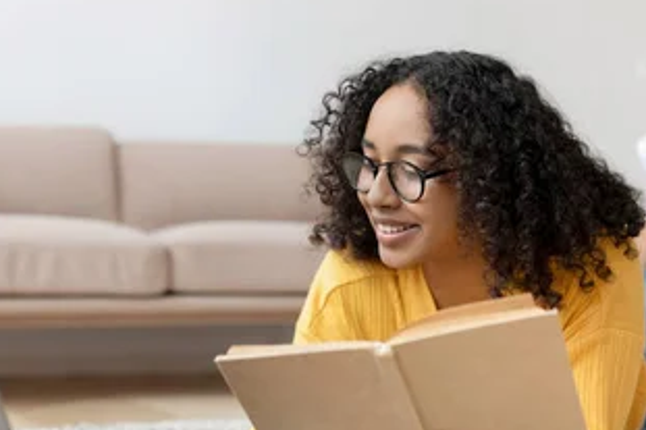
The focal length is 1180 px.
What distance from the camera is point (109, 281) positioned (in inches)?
112

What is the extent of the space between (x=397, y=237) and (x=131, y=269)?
5.45 feet

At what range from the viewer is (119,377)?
3.73 m

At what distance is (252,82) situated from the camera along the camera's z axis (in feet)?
13.0

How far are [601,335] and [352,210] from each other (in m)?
0.35

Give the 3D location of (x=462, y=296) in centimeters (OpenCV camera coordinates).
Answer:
(17, 10, 145)

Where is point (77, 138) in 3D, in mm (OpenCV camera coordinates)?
(-717, -226, 3541)

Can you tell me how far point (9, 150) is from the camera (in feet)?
11.3

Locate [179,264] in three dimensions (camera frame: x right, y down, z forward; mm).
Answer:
(-348, 122, 2920)

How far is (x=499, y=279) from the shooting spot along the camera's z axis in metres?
1.35

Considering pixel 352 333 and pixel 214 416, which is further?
pixel 214 416

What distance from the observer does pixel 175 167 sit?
3.59 metres

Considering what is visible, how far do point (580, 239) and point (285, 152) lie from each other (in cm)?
237

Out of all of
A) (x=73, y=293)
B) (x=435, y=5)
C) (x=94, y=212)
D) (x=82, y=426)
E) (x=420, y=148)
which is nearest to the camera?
(x=420, y=148)

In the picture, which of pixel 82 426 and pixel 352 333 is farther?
pixel 82 426

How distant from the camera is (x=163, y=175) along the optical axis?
3566mm

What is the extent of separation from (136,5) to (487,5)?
4.10 feet

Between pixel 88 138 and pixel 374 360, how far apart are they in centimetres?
270

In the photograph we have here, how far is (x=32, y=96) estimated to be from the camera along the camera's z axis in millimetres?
3781

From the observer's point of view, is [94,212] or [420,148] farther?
[94,212]

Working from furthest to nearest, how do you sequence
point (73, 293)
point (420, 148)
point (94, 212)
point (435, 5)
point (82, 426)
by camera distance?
point (435, 5)
point (94, 212)
point (73, 293)
point (82, 426)
point (420, 148)

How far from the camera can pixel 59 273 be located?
2808mm

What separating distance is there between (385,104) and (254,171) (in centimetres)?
229
